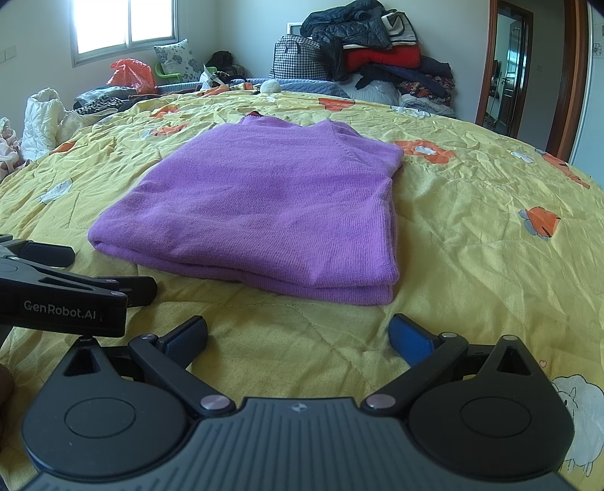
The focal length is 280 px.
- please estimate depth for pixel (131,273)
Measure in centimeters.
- 17.3 centimeters
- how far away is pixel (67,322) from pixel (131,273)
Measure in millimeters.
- 105 millimeters
